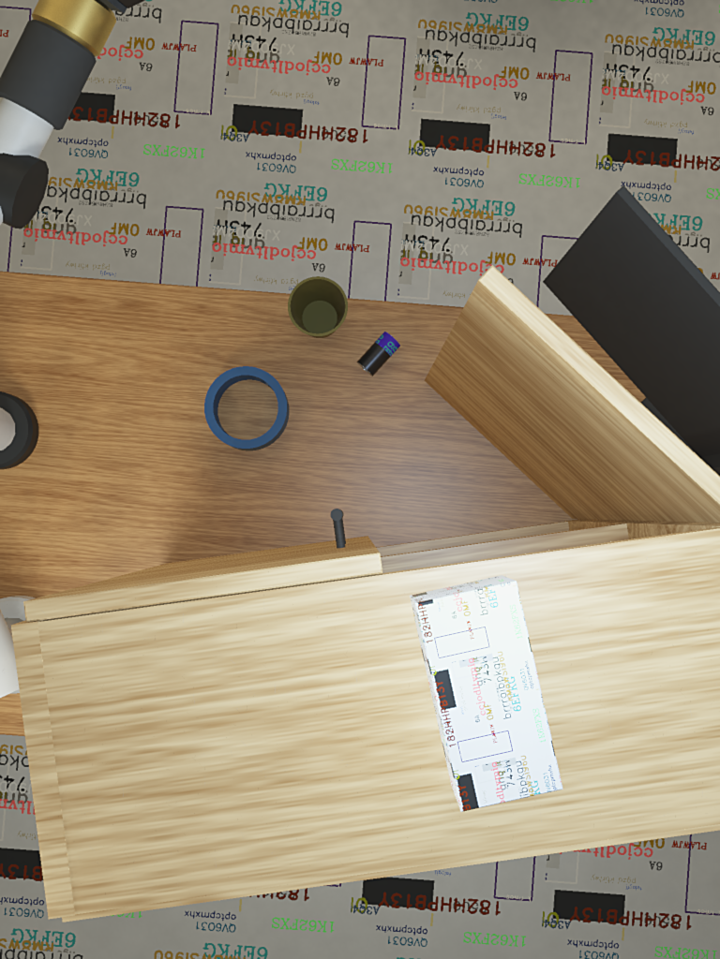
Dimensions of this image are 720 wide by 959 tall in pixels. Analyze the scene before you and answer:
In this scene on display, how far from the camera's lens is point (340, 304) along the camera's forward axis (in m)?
1.330

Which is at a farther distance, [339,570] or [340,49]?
[340,49]

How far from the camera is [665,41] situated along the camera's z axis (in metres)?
2.243

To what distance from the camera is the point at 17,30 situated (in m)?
2.235

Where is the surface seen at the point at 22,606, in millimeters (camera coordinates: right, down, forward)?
(-395, 149, 1330)

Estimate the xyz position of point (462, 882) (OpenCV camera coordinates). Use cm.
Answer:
(19.8, 77.7, 219.1)

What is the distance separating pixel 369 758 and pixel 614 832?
0.567 ft

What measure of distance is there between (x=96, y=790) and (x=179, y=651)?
0.109 meters

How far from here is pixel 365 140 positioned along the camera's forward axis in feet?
7.326

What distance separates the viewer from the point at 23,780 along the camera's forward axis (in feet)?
7.188

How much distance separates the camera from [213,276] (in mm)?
2223

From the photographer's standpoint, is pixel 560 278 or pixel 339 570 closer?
pixel 339 570

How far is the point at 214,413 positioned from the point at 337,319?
0.612ft

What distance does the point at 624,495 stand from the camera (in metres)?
1.007

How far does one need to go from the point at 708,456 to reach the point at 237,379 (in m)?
0.548

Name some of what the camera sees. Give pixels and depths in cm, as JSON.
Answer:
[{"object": "box", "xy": [486, 692], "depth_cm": 70.2}, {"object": "battery", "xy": [378, 353], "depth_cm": 135.1}]

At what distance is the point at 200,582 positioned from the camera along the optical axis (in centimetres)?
77.3

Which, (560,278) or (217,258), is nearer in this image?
(560,278)
